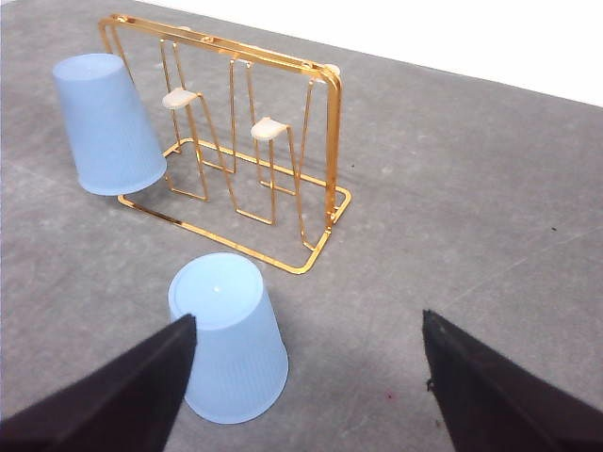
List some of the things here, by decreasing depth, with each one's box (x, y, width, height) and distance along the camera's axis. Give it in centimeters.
1. gold wire cup rack: [99, 14, 252, 260], 51.2 cm
2. light blue plastic cup: [53, 54, 114, 141], 37.5 cm
3. light blue plastic cup: [169, 252, 119, 172], 26.9 cm

